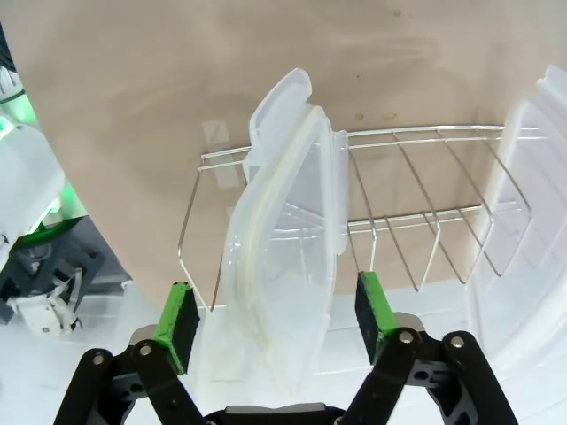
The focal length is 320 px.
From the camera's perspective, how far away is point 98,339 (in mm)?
1647

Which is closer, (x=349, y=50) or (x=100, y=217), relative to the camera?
(x=349, y=50)

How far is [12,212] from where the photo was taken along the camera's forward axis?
1.121 feet

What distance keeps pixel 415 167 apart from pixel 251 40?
16.3 cm

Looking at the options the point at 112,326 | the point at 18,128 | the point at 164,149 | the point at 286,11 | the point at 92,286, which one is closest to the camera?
the point at 286,11

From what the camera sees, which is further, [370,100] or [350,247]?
[350,247]

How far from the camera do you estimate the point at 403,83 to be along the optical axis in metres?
0.207

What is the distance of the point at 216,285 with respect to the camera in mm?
346

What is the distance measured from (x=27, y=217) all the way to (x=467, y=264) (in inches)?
23.57

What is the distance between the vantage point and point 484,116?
217mm

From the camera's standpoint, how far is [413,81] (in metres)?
0.206

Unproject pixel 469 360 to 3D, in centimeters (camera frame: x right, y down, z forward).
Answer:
(5.7, 4.5, 8.3)

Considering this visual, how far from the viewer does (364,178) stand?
0.853 ft

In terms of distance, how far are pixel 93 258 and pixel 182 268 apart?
1828 millimetres

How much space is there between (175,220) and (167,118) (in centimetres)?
10.3

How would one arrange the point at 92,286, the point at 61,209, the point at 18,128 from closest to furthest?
1. the point at 18,128
2. the point at 61,209
3. the point at 92,286

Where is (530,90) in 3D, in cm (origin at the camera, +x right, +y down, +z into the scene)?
(20.1, -10.6, 19.7)

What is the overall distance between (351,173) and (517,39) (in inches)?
7.11

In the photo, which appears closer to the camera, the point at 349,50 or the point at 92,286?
the point at 349,50

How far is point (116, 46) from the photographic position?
0.615 feet

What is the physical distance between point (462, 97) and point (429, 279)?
216 millimetres

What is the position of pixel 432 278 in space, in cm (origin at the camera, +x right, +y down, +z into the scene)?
(17.0, 7.0, 34.5)

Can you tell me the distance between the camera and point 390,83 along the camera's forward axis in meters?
0.208
